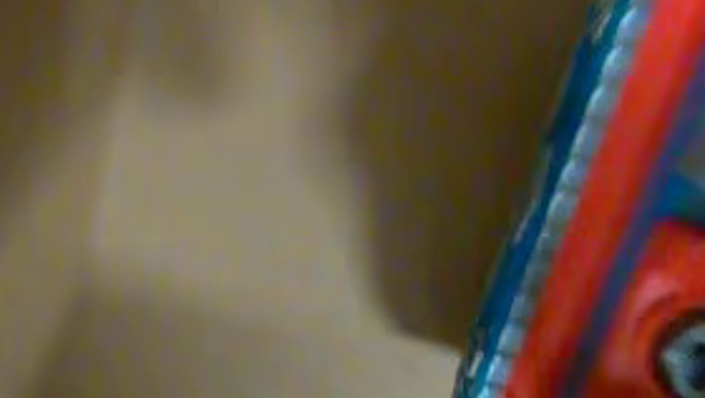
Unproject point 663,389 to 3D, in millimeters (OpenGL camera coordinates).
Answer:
(35, -22, -105)

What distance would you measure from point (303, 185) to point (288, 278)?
0.062ft

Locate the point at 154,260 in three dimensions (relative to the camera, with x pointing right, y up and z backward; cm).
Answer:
(-4.0, -1.3, -16.1)

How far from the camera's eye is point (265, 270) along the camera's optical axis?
0.159m

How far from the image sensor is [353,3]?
0.141 meters

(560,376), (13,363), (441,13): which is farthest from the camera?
(13,363)

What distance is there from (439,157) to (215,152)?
0.041 meters

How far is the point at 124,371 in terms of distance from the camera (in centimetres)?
16.9

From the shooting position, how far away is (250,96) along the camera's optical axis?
0.149 metres

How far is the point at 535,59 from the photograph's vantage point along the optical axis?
0.143 m

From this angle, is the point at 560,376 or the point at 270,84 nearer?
the point at 560,376

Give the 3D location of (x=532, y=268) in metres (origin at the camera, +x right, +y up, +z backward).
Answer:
(0.024, -0.010, -0.120)

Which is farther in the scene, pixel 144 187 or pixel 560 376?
pixel 144 187

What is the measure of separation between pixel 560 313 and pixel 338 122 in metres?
0.053

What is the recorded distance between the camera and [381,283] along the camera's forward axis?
15.5cm

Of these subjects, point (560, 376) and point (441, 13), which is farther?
point (441, 13)

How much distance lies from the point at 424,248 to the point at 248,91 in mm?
42

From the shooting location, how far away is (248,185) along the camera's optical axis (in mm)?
154

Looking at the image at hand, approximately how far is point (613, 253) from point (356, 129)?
0.172 feet

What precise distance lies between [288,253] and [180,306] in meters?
0.026

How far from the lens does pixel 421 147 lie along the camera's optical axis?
14.8cm

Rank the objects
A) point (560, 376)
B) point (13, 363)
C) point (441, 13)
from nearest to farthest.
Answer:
point (560, 376) → point (441, 13) → point (13, 363)

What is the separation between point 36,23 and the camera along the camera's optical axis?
0.150 m
